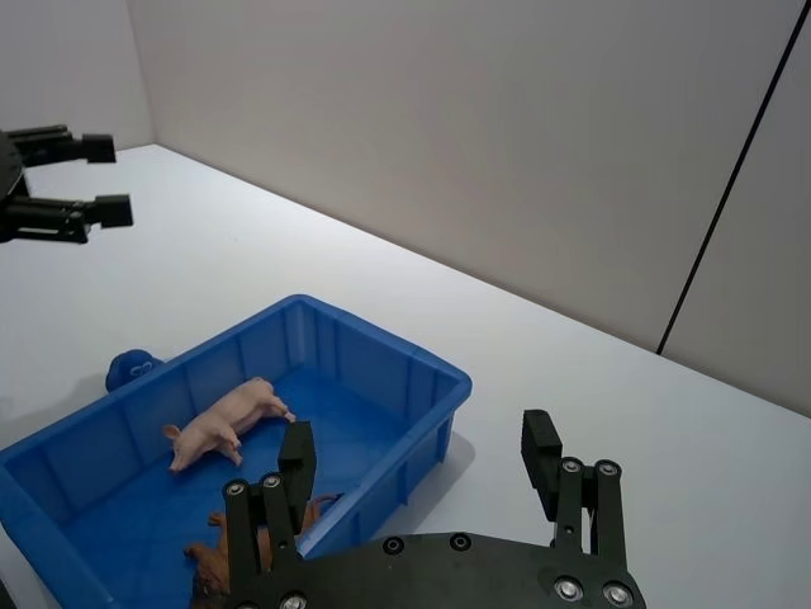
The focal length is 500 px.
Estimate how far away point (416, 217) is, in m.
0.644
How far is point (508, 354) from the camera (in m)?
0.489
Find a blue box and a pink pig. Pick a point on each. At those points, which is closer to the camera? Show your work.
Blue box: pixel (94, 510), depth ≈ 32.4 cm
Pink pig: pixel (235, 412), depth ≈ 36.8 cm
Comparison: 32.4 < 36.8
Closer to the camera: blue box
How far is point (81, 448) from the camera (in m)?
0.306
